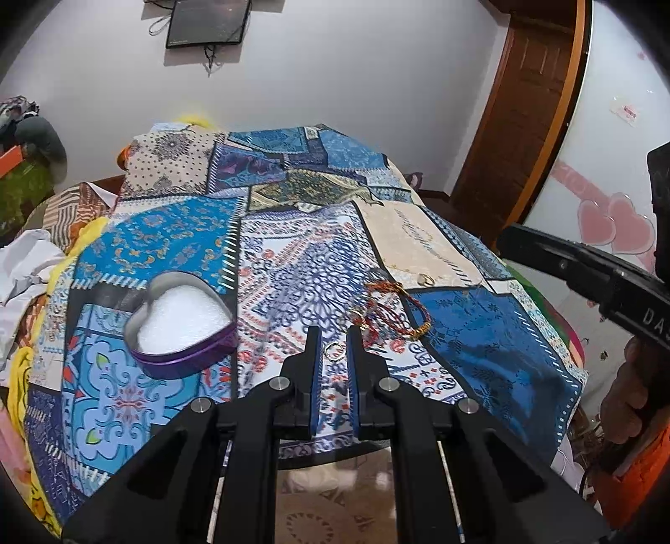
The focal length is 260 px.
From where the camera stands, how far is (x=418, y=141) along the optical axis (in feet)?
5.67

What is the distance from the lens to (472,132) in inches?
68.94

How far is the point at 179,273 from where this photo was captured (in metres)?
0.22

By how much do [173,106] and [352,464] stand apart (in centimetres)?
155.4

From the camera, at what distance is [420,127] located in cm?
164.1

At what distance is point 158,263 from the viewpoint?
9.75 inches

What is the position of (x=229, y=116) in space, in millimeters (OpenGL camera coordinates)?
(-586, 843, -1149)

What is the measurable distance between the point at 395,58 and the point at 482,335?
1734 millimetres

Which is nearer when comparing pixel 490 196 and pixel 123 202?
pixel 123 202

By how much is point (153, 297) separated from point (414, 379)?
0.23 metres

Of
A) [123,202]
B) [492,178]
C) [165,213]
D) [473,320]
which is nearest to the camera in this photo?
[473,320]

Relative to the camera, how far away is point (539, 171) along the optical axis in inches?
33.52

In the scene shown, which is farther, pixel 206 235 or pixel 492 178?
pixel 492 178

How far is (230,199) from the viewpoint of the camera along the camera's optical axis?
427 millimetres

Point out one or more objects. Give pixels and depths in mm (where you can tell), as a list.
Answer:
- patchwork bedspread (293, 251): 304 mm
- wooden door (523, 104): 1205 mm
- small silver ring (333, 351)
- purple heart-shaped tin (184, 322): 190 mm

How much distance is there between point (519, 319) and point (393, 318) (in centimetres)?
19.0

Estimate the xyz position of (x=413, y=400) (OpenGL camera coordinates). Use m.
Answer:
(0.025, -0.042, -0.071)

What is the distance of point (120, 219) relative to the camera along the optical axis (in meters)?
0.39
